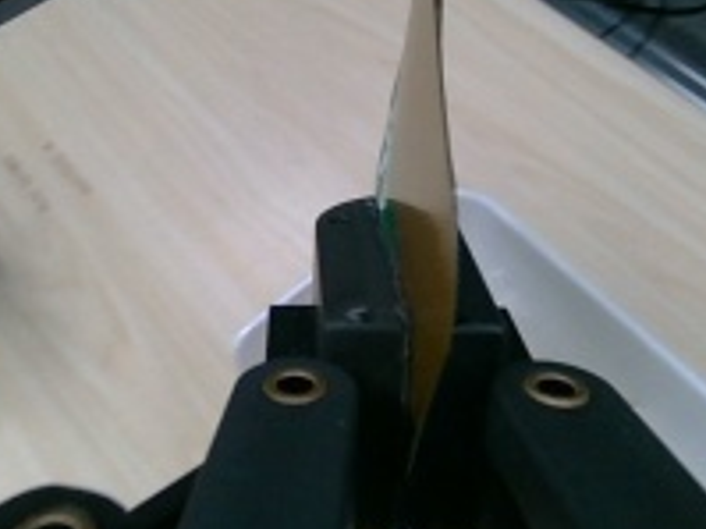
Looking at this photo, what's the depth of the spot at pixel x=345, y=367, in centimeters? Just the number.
8.0
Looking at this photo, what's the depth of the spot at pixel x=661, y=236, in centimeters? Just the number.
43.1
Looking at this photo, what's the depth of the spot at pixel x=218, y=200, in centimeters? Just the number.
44.4
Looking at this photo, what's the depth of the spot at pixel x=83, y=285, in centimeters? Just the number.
41.9
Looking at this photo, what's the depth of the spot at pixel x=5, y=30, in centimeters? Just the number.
51.4
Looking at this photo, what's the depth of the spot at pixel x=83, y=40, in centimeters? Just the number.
50.7
